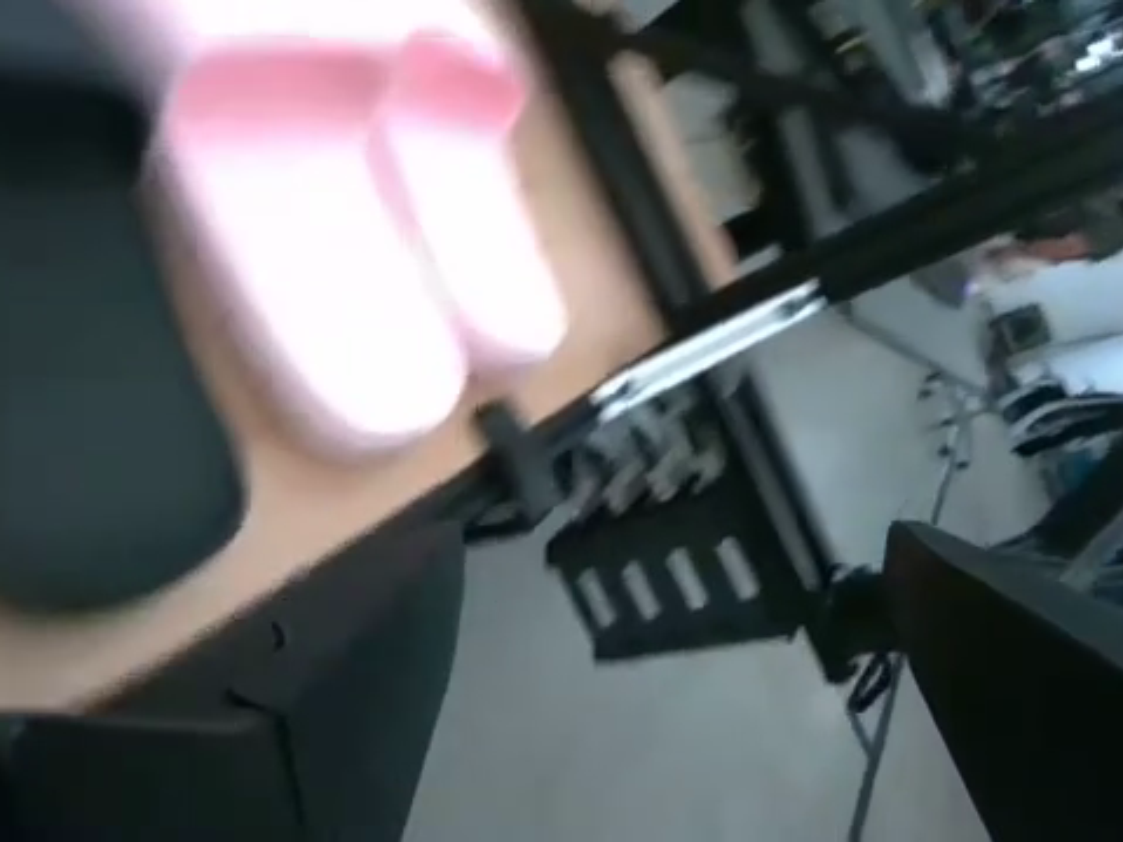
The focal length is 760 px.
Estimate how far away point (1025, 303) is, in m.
5.66
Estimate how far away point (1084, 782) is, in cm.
7.0
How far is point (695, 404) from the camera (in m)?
0.54
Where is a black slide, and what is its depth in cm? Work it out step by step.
Location: (43, 444)
Endpoints: (52, 80), (52, 608)
Size in pixels = 608 - 80 = 528 px
Actual size: about 13.1 cm
Distance from the camera = focal length * actual size / size in pixels = 760 * 13.1 / 528 = 18.9 cm
